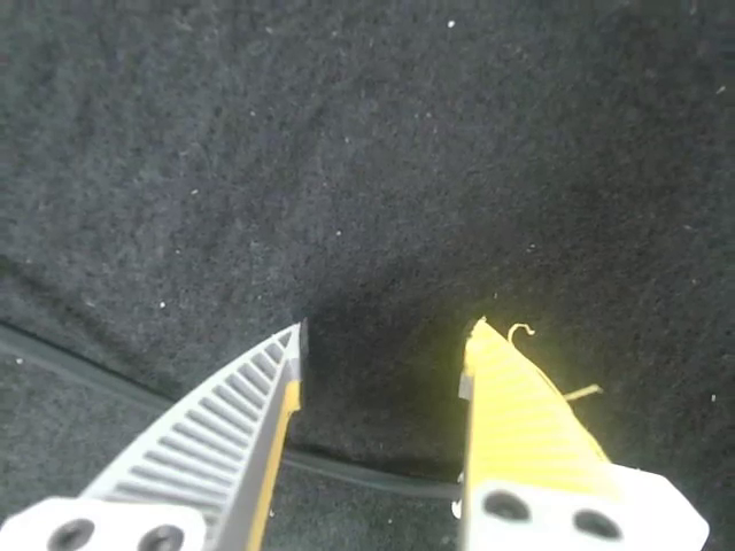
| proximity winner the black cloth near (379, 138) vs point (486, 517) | Point (486, 517). |
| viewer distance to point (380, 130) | 4.6 in. |
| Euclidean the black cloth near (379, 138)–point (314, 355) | 2.1 in. |
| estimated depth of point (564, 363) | 5.2 in. |
